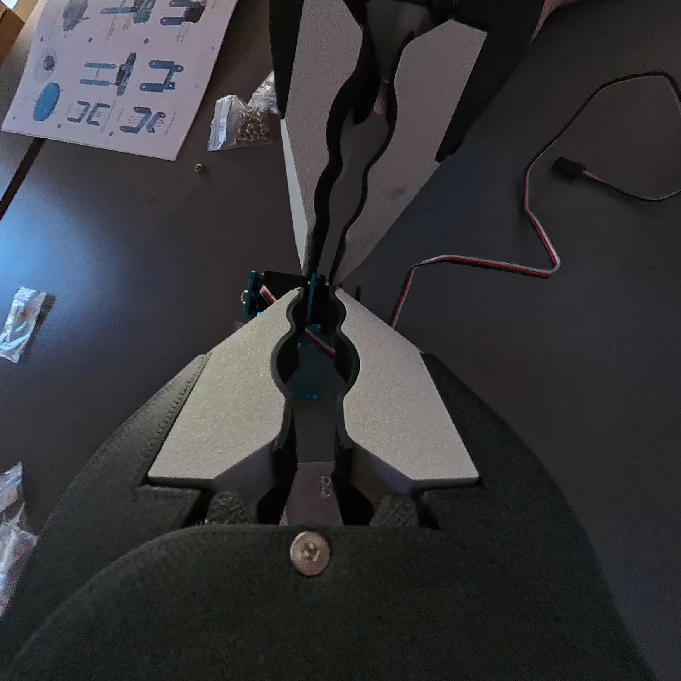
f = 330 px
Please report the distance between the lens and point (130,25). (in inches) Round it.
It's roughly 12 inches from the lens.
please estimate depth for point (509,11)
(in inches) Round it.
I'd estimate 4 inches.
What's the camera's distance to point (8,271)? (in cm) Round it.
It's roughly 29 centimetres from the lens.
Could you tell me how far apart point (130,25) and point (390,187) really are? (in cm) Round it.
Looks like 38 centimetres.
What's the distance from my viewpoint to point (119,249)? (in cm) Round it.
Approximately 26 centimetres.
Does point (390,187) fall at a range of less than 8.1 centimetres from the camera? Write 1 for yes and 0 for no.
0
